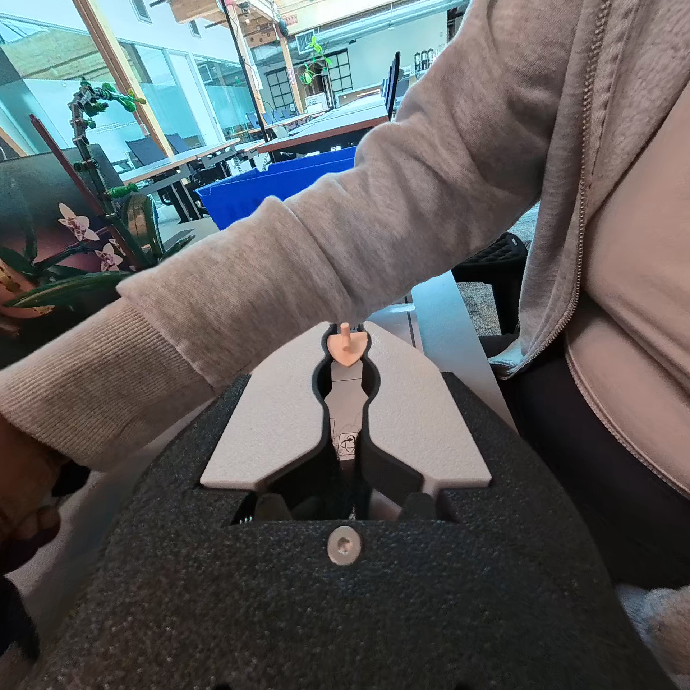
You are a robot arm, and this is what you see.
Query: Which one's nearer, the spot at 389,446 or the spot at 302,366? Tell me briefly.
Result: The spot at 389,446.
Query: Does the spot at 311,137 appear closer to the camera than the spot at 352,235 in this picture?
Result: No
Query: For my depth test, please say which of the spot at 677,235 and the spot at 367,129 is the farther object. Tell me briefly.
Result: Looks like the spot at 367,129.
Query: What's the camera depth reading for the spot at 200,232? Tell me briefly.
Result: Somewhere near 71.7 cm.
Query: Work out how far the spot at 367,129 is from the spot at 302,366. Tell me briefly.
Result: Around 194.3 cm, point to point.
